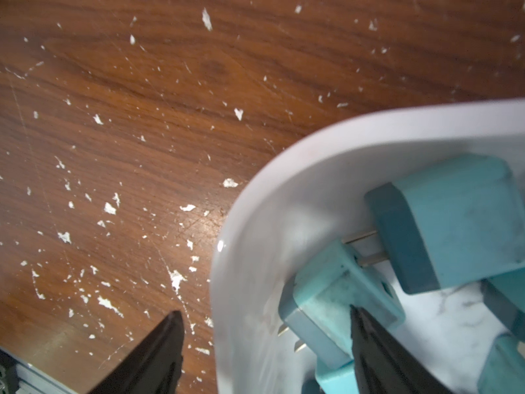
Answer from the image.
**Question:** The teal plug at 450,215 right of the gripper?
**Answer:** yes

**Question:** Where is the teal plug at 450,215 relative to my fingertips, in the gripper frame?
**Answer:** right 71 mm, up 47 mm, forward 7 mm

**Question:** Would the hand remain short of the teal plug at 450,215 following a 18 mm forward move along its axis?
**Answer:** no

